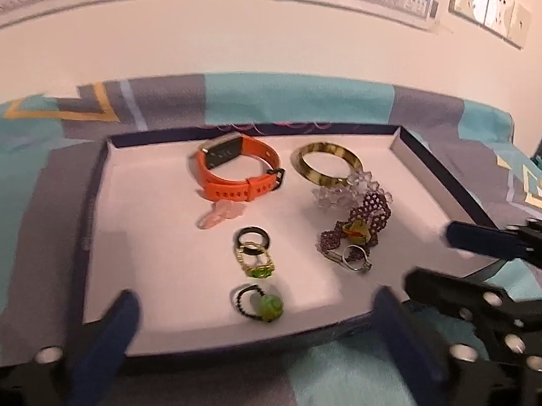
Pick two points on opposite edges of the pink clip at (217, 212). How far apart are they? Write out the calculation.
Real span ≈ 3.6 cm
Edge pixels: (196, 222), (243, 202)
Span in the image = √((243 − 196)² + (222 − 202)²) = 51 px
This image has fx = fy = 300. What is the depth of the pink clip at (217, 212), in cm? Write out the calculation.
Distance from the camera = focal length × real span ÷ span in the image = 300 × 3.6 ÷ 51 = 21.2 cm
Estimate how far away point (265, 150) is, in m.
0.253
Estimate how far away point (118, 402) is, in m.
0.115
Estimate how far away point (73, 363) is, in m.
0.063
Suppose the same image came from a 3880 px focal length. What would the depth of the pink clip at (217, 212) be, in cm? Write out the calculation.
Distance from the camera = focal length × real span ÷ span in the image = 3880 × 3.6 ÷ 51 = 273.9 cm
